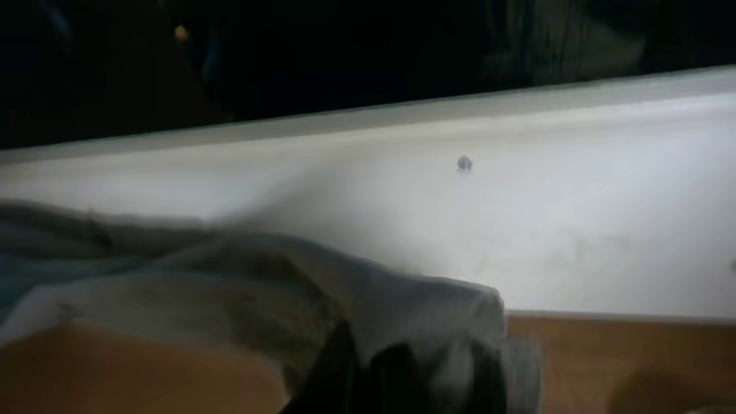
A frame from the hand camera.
Seen from the camera, point 104,365 lies at a depth of 29.7 inches.
Along the camera's viewing axis, point 422,258 is 23.5 inches out.
The distance separating point 707,208 and point 431,271 is roughly 14.2 inches.
Comparing point 133,374 and point 431,271, the more distant object is point 133,374.
The camera is separated from point 559,216 by 19.2 inches.
